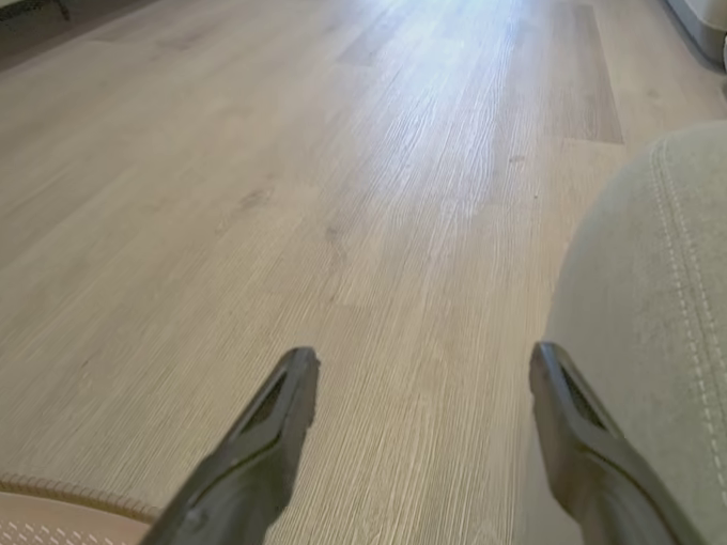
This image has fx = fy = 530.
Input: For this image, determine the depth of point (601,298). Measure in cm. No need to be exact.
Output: 27 centimeters or so.
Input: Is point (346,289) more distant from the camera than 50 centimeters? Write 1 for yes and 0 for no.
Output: 1
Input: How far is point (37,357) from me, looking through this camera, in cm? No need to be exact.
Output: It's about 67 centimeters away.
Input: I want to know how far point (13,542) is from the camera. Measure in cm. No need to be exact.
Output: 38 centimeters.
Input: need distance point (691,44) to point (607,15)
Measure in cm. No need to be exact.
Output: Around 35 centimeters.
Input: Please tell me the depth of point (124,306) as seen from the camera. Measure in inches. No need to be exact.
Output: Point (124,306) sits about 29 inches away.
